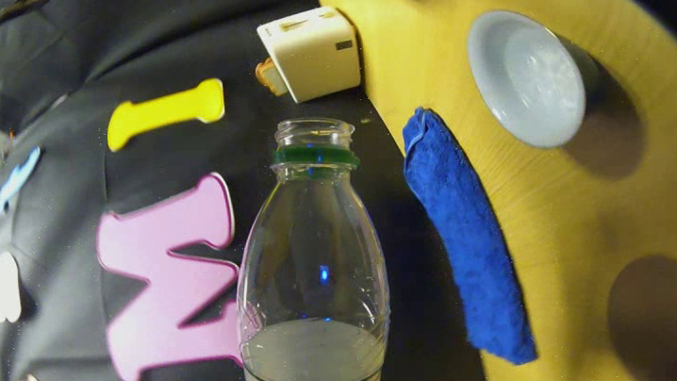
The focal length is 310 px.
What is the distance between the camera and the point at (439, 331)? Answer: 382 mm.
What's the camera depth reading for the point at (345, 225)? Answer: 100 mm.
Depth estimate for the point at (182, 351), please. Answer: 347 mm.
